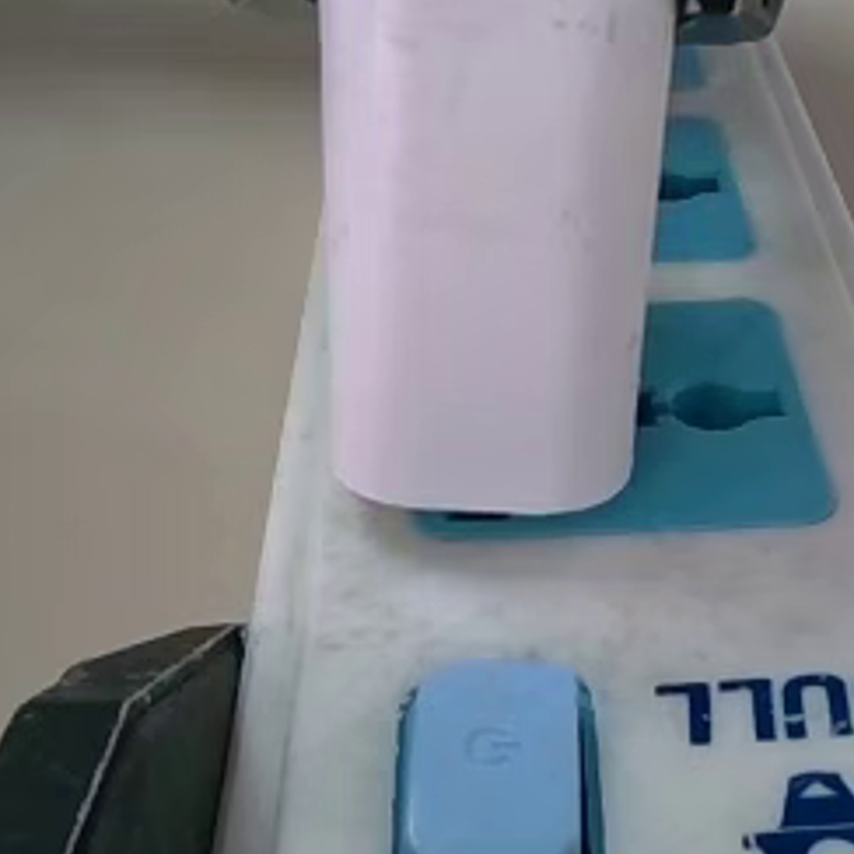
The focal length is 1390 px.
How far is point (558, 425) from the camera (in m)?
0.096
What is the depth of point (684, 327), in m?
0.124
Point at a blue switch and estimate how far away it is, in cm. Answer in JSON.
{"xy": [495, 740], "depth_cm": 8.4}
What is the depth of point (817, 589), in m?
0.099
